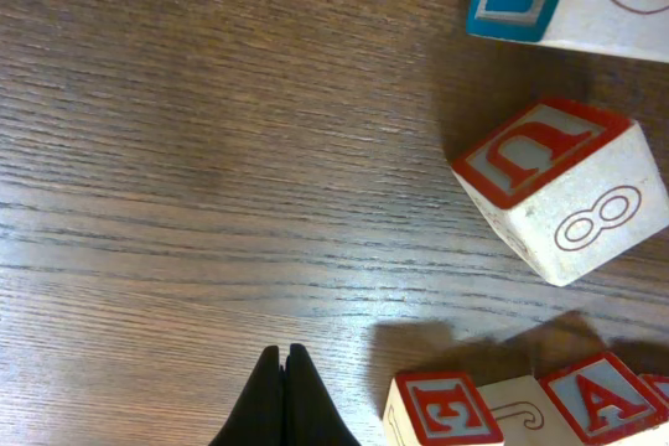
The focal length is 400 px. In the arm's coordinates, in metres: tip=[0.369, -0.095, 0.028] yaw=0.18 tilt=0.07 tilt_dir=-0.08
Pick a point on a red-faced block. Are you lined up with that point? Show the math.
Red-faced block: at (611, 408)
Going straight down, the gripper lands at: (278, 277)
Error right in the picture ≈ 0.120 m
Error up in the picture ≈ -0.051 m
Picture right, in the arm's axes = (cos(yaw), sin(yaw)) = (cos(0.18), sin(0.18)) = (0.984, 0.179)
Picture up, in the arm's axes = (-sin(yaw), cos(yaw)) = (-0.179, 0.984)
Move = error right * picture right + error up * picture up = 0.120 * (0.984, 0.179) + (-0.051) * (-0.179, 0.984) = (0.127, -0.029) m
Goal = tip + move = (0.369, -0.095) + (0.127, -0.029) = (0.496, -0.124) m
Distance to move = sqrt(0.127^2 + (-0.029)^2) = 0.130 m
Lined up (within 0.02 m)? 0.130 >= 0.02, so no
